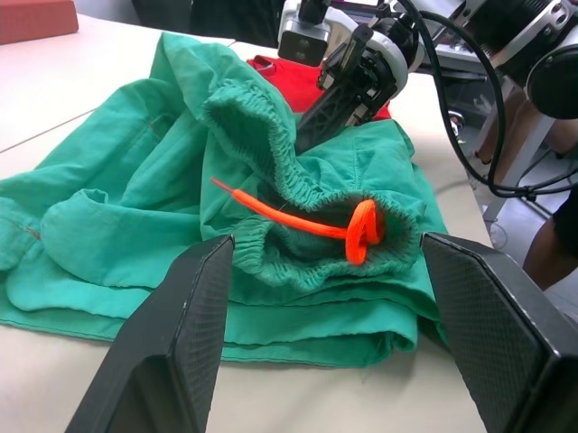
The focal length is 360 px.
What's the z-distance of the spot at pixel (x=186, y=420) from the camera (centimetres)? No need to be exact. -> Somewhere near 6 centimetres.
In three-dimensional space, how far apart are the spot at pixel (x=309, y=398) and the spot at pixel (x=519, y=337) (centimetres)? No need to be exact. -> That's roughly 12 centimetres.
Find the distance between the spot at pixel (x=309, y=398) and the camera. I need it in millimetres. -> About 156 millimetres from the camera.
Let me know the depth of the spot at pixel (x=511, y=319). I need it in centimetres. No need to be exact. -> It's 6 centimetres away.
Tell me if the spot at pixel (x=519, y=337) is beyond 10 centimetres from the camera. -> no
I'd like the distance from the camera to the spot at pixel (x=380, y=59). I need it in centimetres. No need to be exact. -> Estimated at 24 centimetres.
